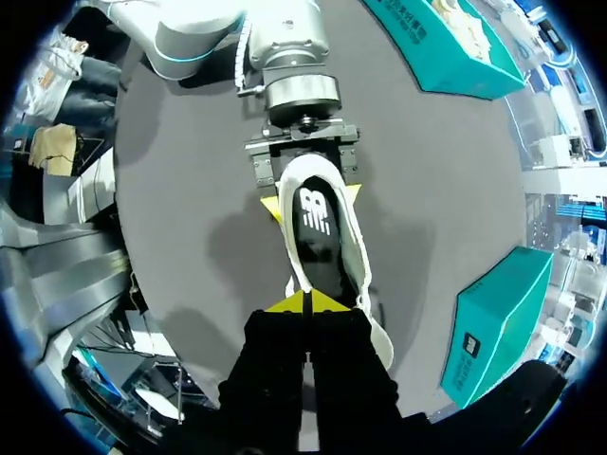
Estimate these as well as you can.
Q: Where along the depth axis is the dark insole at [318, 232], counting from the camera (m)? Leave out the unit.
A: 0.244
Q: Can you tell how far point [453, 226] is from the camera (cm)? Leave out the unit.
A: 30.1
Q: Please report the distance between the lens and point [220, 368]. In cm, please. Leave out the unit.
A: 29.2
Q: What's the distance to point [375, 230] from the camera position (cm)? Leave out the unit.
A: 29.1
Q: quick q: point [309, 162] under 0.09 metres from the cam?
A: No
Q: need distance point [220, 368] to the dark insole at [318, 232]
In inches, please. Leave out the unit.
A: 13.5
